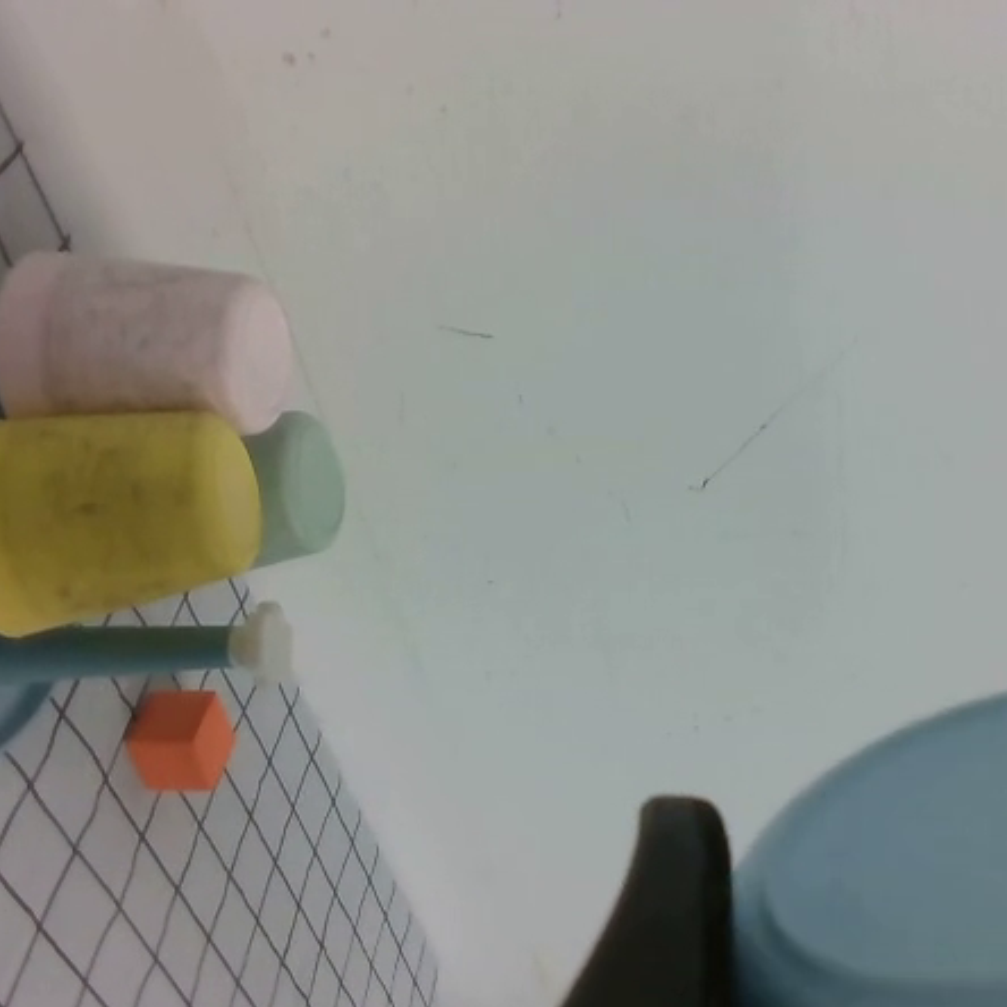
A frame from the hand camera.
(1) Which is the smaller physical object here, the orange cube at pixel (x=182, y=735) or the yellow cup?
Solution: the orange cube
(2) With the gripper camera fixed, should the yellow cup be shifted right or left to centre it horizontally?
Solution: right
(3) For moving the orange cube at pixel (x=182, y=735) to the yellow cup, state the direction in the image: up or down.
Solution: up
